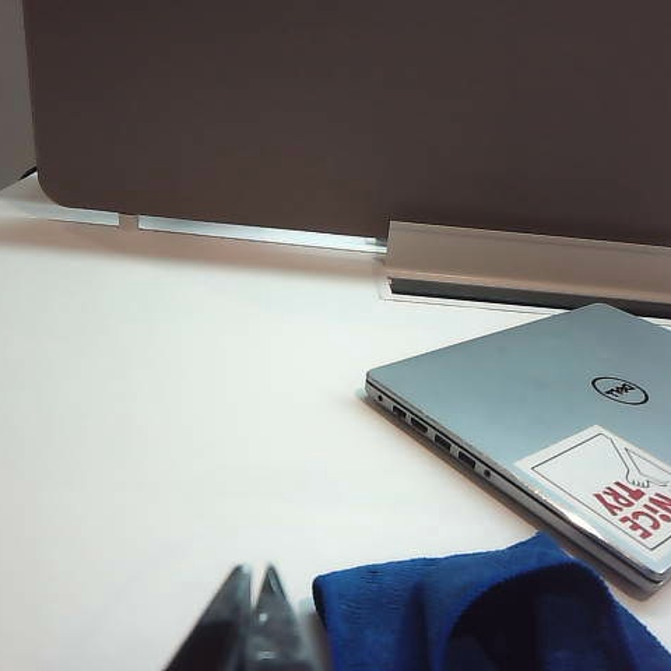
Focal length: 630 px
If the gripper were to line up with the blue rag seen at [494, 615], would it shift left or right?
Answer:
The lateral correction needed for the blue rag seen at [494, 615] is to the right.
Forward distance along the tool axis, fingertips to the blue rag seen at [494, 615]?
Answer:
In the gripper's forward direction, the gap from the tips to the blue rag seen at [494, 615] measures 11 centimetres.
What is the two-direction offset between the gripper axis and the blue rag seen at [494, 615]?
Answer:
Aligning the claw with the blue rag seen at [494, 615] in the gripper's own frame takes 8 centimetres to the right and 15 centimetres down.
